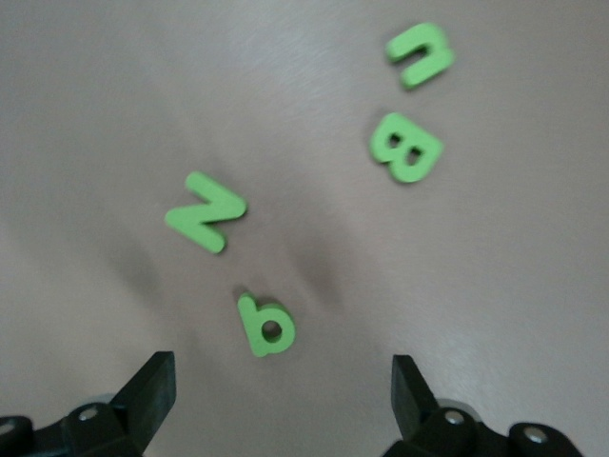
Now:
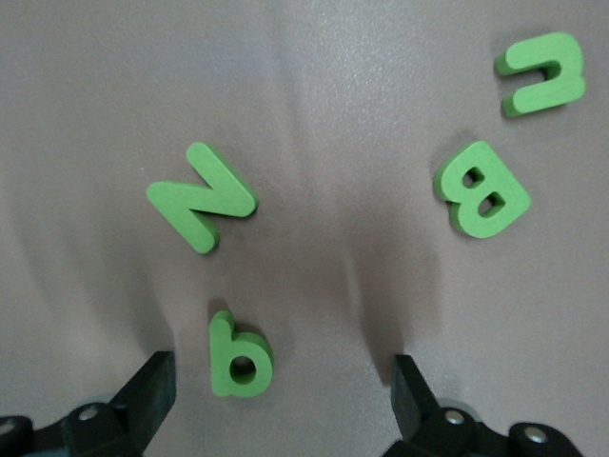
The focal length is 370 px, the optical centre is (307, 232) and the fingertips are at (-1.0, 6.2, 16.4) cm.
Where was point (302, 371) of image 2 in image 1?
[317, 322]
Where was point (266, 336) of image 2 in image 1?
[283, 302]
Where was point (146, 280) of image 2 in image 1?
[181, 286]
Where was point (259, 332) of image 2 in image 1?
[276, 301]
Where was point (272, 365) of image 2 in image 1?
[293, 322]
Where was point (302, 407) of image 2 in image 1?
[325, 349]
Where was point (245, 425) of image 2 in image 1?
[286, 376]
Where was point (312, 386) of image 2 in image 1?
[329, 331]
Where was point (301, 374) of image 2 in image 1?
[317, 325]
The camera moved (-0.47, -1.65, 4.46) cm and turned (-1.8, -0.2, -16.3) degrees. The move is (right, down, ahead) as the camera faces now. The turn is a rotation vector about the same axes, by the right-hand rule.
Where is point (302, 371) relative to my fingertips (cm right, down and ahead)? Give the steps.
In image 1: (317, 322)
Lens distortion: small
Corrected for the turn = (317, 322) rotated by (1.8, 0.2, 16.3) degrees = (294, 309)
Parallax in y = 309 - 371 = -62 px
Pixels from centre = 309 - 232 = 77 px
Depth = (focal length × move down - pixels from centre × move ahead) / parallax = (370 × (-1.65) - 77 × 4.46) / (-62) = (-610.5 - 343.42) / (-62) = -953.92 / (-62) = 15.4 cm
Right of the camera = (x - centre x) × depth / focal length = (302 - 307) × 15.4 / 370 = -0.2 cm
Down from the camera = (y - centre y) × depth / focal length = (371 - 232) × 15.4 / 370 = 5.8 cm
Offset = (right, down, depth) - fingertips = (-0.2, 5.8, 15.4) - (-1.0, 6.2, 16.4) = (0.8, -0.4, -1.0) cm
Between the fingers? yes
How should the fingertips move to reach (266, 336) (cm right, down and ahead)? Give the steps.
In image 1: (283, 302)
Lens distortion: small
Corrected for the turn = (283, 302) rotated by (1.8, 0.2, 16.3) degrees = (267, 281)
Parallax in y = 281 - 336 = -55 px
Pixels from centre = 281 - 232 = 49 px
Depth = (focal length × move down - pixels from centre × move ahead) / parallax = (370 × (-1.65) - 49 × 4.46) / (-55) = (-610.5 - 218.54) / (-55) = -829.04 / (-55) = 15.1 cm
Right of the camera = (x - centre x) × depth / focal length = (266 - 307) × 15.1 / 370 = -1.7 cm
Down from the camera = (y - centre y) × depth / focal length = (336 - 232) × 15.1 / 370 = 4.2 cm
Offset = (right, down, depth) - fingertips = (-1.7, 4.2, 15.1) - (-1.0, 6.2, 16.4) = (-0.7, -2.0, -1.3) cm
Between the fingers? no
